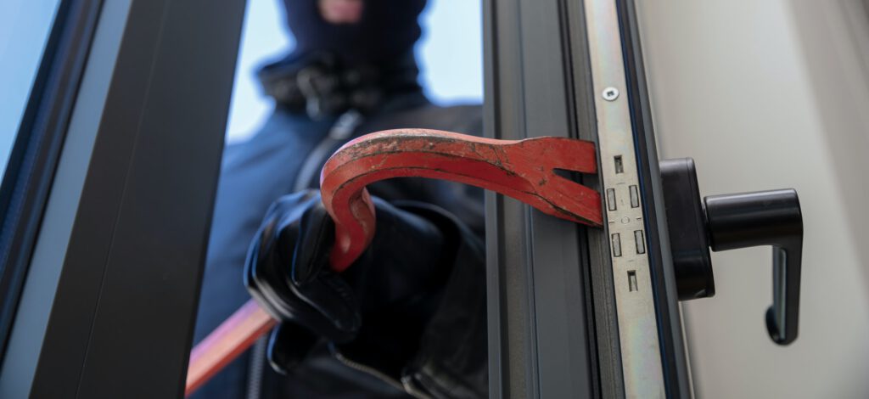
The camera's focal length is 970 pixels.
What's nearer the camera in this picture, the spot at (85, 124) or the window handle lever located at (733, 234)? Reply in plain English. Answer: The window handle lever located at (733, 234) is closer.
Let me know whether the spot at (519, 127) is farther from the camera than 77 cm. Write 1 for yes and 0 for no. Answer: 0
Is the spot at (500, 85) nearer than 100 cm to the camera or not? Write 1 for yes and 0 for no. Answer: 1
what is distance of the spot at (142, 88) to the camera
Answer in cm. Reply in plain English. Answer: Around 60.1 cm.
